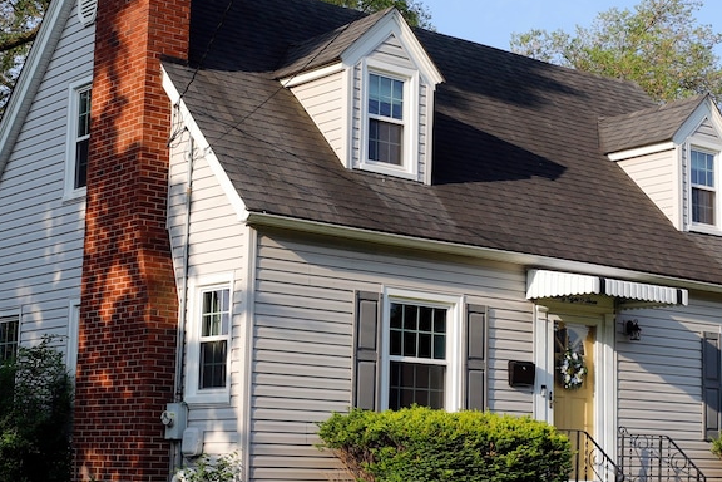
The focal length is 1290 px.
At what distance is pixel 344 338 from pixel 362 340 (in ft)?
0.74

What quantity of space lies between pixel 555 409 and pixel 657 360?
209cm

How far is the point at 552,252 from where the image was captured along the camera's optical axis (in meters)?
16.2

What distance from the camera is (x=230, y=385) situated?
45.5ft

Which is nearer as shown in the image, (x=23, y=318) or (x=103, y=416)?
(x=103, y=416)

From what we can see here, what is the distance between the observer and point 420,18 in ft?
108

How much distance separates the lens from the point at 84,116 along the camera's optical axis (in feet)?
56.5

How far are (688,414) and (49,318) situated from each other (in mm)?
8800

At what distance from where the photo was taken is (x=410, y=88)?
15996 millimetres

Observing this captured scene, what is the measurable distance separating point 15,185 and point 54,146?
1208mm

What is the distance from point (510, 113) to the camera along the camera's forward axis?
63.0ft

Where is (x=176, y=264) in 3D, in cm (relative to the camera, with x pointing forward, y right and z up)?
(1495, -214, -27)

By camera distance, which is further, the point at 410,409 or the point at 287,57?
the point at 287,57

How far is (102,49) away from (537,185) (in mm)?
6081

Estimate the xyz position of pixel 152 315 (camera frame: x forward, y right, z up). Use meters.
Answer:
(14.62, -2.36, -0.84)

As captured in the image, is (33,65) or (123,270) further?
(33,65)

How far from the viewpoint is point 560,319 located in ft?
54.2

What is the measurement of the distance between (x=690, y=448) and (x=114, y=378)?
8.01 metres

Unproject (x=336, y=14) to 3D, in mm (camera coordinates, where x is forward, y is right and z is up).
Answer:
(19077, -362, 3354)

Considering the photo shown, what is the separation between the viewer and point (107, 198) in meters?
15.7

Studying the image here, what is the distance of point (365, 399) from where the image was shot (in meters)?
14.5
